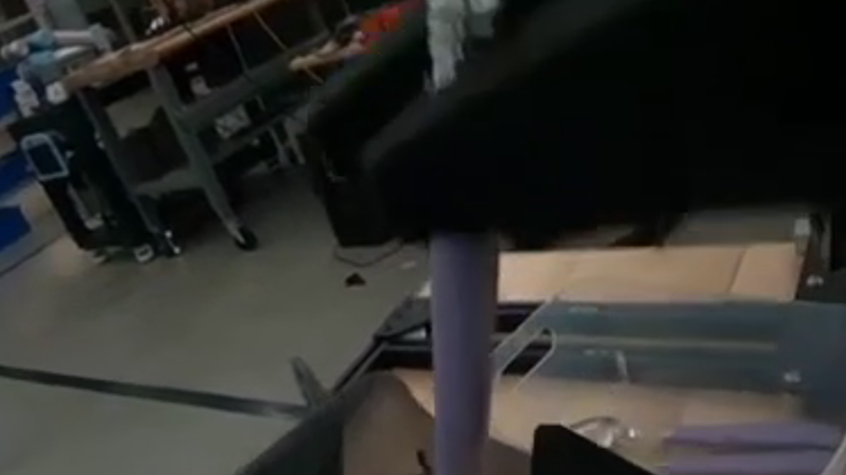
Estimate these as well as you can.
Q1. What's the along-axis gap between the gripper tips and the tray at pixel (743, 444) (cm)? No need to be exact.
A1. 27 centimeters

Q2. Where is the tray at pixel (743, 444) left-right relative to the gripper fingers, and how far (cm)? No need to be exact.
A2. right by 19 centimeters

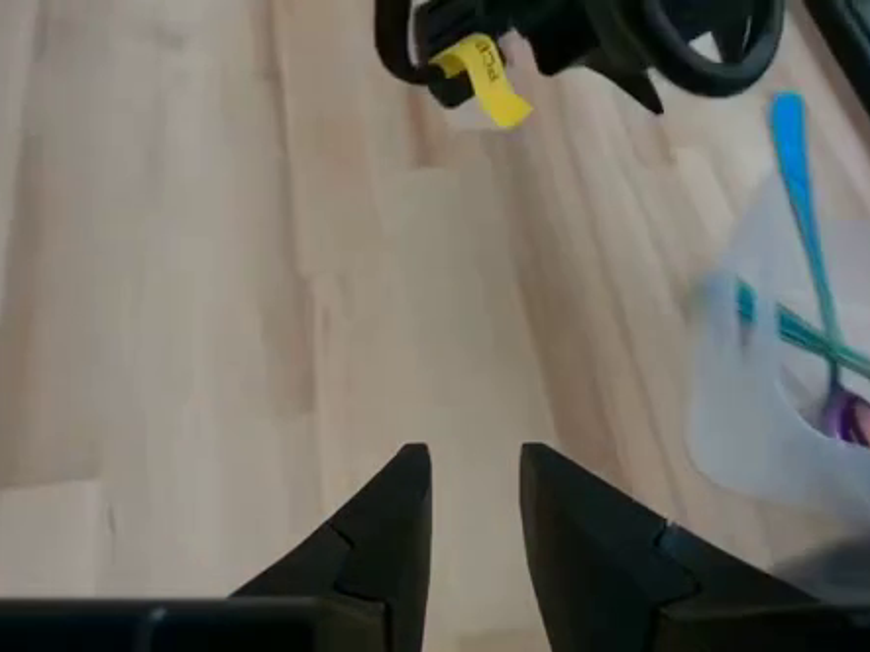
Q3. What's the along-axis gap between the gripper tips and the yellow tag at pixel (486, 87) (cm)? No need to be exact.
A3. 18 centimeters

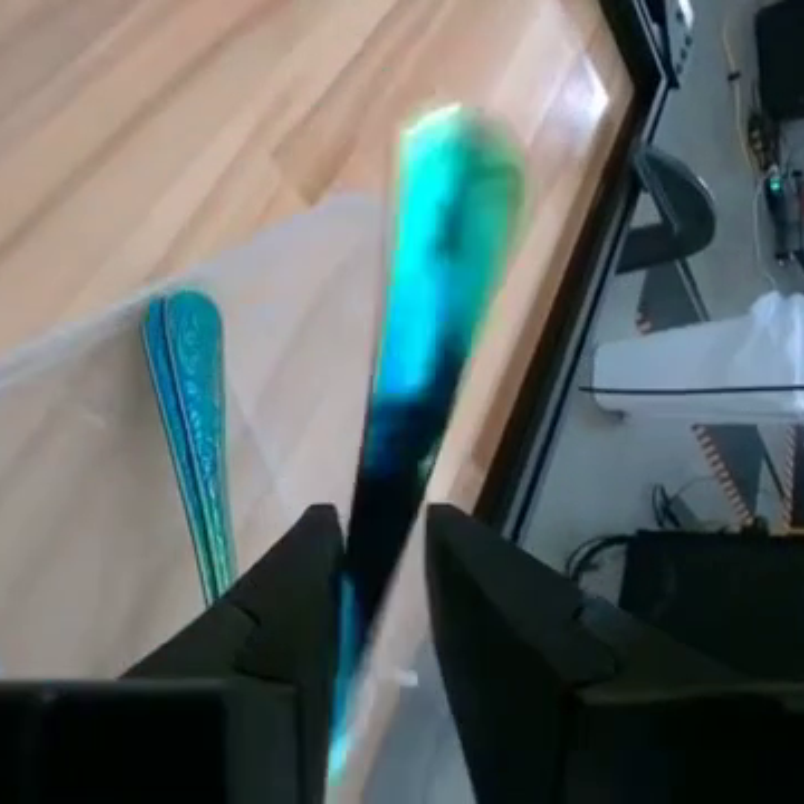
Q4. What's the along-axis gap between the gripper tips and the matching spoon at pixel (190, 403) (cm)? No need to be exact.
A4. 10 centimeters

